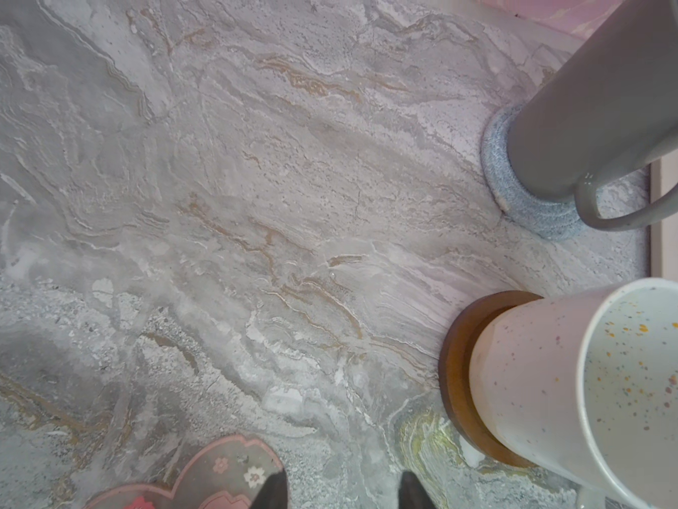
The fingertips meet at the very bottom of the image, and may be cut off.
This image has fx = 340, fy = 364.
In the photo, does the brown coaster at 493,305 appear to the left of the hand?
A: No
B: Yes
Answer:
A
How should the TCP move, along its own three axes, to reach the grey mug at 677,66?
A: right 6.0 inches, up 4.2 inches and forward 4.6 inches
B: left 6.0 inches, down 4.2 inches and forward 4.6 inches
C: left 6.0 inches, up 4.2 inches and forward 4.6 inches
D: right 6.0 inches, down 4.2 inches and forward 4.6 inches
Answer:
A
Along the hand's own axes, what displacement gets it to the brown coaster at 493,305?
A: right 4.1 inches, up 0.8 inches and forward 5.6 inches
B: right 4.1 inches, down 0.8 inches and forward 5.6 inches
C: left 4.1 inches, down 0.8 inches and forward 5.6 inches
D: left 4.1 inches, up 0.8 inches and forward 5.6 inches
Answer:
B
